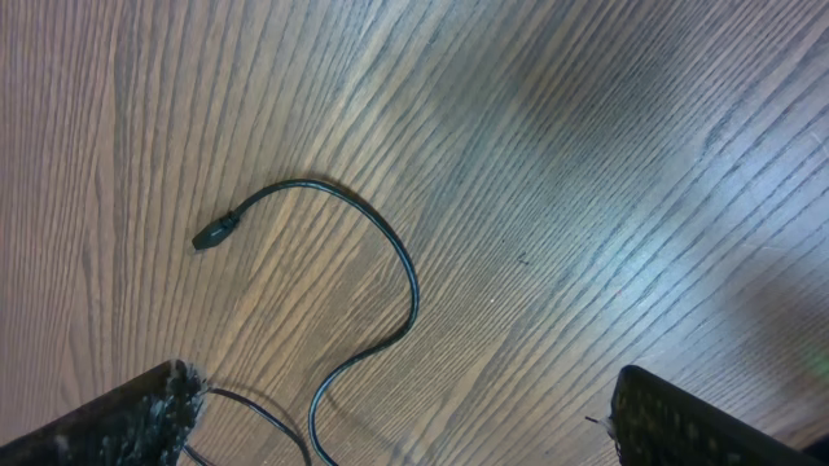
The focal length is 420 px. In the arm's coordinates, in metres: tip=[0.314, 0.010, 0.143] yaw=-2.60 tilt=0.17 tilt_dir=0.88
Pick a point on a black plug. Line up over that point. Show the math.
Black plug: at (220, 228)
Where the gripper would land: (457, 165)
Gap right in the picture ≈ -0.153 m
Gap up in the picture ≈ -0.053 m
Picture right, in the arm's axes = (cos(yaw), sin(yaw)) = (cos(-2.60), sin(-2.60)) = (-0.857, -0.516)
Picture up, in the arm's axes = (-sin(yaw), cos(yaw)) = (0.516, -0.857)
Move = gap right × picture right + gap up × picture up = -0.153 × (-0.857, -0.516) + (-0.053) × (0.516, -0.857) = (0.104, 0.124) m
Goal = tip + move = (0.314, 0.010) + (0.104, 0.124) = (0.418, 0.134) m
Length of the move = √(0.104² + 0.124²) = 0.162 m
Lined up before the move (within 0.02 m)? 0.162 ≥ 0.02, so no
